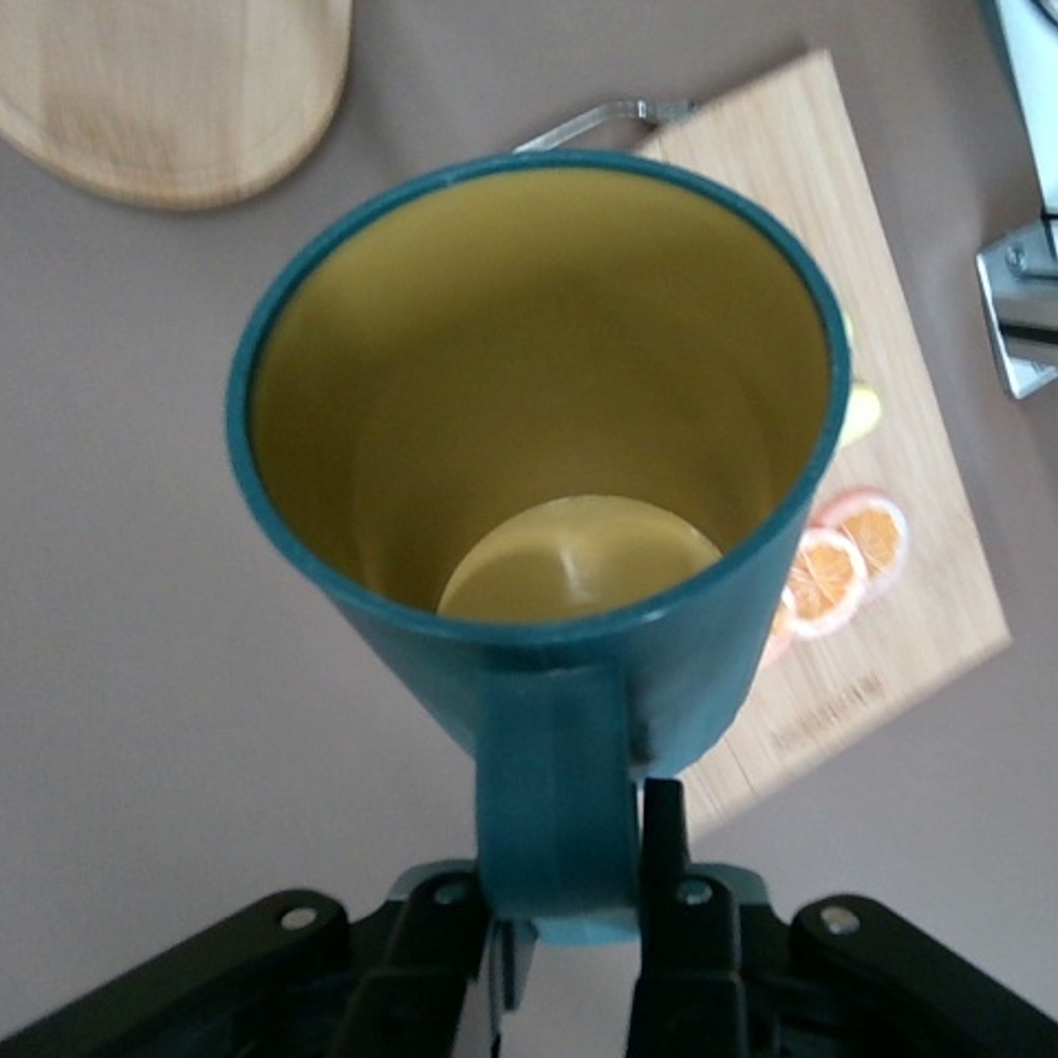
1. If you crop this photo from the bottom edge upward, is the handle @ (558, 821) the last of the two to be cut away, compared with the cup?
no
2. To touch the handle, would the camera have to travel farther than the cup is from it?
no
